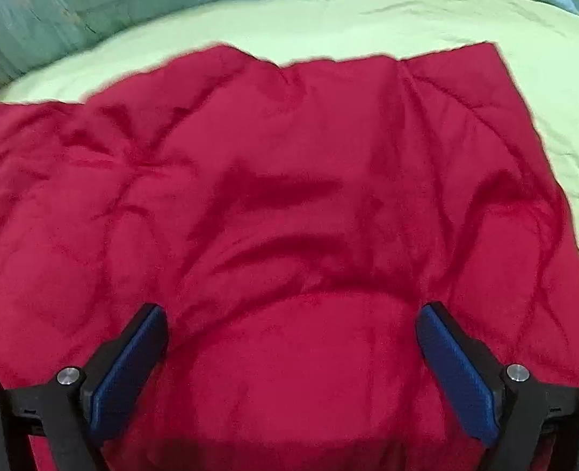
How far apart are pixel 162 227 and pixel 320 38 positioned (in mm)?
285

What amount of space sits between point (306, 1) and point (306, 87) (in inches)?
11.82

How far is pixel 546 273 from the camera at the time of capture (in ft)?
0.313

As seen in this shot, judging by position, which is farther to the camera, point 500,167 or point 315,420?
point 500,167

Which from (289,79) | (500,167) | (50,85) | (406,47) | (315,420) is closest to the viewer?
(315,420)

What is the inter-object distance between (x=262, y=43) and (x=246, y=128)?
248 mm

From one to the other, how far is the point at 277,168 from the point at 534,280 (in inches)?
4.06

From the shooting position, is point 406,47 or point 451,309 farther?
point 406,47

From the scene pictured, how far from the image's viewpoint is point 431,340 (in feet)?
0.302

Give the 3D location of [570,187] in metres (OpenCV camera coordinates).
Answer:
(0.207, -0.031, 0.176)

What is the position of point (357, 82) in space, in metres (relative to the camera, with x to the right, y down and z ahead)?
(0.029, -0.065, 0.129)

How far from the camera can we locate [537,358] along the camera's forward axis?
0.271 feet

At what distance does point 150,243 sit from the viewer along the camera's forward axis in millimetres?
120

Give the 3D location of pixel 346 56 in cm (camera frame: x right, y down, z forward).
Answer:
(5.6, -17.4, 28.6)

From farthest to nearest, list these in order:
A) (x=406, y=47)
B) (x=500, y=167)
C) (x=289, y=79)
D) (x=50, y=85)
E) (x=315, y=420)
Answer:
1. (x=50, y=85)
2. (x=406, y=47)
3. (x=289, y=79)
4. (x=500, y=167)
5. (x=315, y=420)

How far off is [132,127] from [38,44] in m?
0.523

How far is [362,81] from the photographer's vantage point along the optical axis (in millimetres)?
129

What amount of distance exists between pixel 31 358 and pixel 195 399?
7.6cm

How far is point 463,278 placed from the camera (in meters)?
0.104

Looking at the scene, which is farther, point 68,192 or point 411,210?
point 68,192

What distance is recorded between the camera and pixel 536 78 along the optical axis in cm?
22.4

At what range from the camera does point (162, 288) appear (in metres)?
0.114

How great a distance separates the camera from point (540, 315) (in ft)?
0.294
